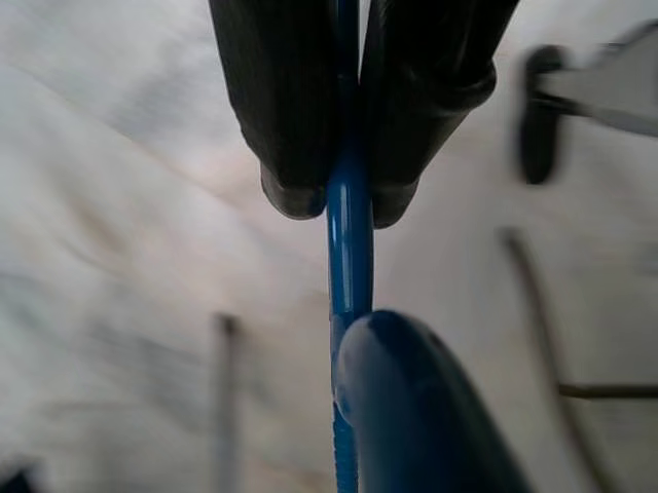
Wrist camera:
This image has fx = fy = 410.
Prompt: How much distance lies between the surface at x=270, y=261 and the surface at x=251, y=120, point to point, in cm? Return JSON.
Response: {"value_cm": 55.6}

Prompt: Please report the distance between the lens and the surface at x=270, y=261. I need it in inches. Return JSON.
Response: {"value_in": 24.3}

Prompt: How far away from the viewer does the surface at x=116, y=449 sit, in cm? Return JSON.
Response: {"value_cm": 78.4}

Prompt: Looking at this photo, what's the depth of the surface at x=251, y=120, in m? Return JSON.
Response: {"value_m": 0.067}

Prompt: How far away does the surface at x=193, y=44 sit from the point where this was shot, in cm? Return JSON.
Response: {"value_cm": 57.3}

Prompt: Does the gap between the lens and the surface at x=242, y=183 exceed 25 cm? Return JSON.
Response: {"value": true}

